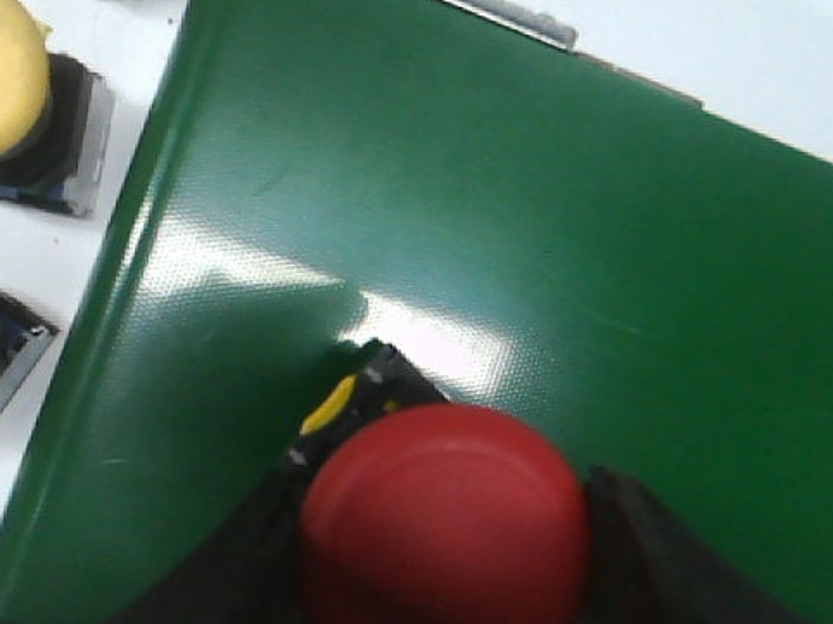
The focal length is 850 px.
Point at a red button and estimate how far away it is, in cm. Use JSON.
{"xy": [446, 529], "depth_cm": 11.2}
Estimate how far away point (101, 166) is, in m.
0.226
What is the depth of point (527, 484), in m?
0.114
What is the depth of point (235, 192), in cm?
17.2
